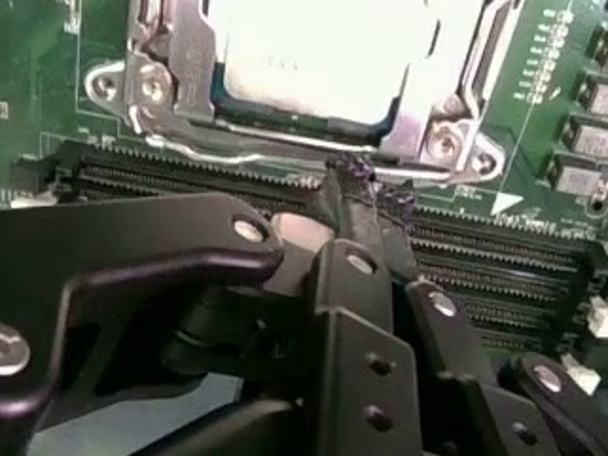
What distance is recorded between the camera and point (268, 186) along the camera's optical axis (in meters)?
0.19

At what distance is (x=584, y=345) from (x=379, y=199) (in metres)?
0.08

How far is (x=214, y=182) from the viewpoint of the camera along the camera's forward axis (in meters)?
0.19

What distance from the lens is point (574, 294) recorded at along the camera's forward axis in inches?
7.87

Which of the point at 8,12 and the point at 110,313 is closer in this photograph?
the point at 110,313

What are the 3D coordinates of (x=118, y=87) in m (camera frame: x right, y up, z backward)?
(-0.045, 0.034, -0.182)

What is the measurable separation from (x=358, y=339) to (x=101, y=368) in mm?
33

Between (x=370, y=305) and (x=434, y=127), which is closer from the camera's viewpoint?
(x=370, y=305)

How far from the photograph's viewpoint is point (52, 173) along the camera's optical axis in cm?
18.0

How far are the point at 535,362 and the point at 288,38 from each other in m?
0.09

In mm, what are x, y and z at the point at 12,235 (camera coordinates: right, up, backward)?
(-34, -1, -86)

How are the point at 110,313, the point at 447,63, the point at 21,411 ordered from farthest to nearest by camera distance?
1. the point at 447,63
2. the point at 110,313
3. the point at 21,411

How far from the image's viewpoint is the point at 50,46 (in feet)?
0.59

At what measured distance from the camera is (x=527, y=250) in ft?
0.66

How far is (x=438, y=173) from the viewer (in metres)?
0.19

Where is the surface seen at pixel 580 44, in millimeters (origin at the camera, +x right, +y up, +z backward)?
(63, 42, -174)

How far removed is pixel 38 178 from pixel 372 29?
84 millimetres

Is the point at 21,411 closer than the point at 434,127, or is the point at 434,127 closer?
the point at 21,411

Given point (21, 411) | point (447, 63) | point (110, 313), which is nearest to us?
point (21, 411)

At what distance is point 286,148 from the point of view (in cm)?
18.6

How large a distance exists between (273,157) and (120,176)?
0.129 ft

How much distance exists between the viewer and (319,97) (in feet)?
0.57

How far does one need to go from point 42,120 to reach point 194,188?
0.04 metres
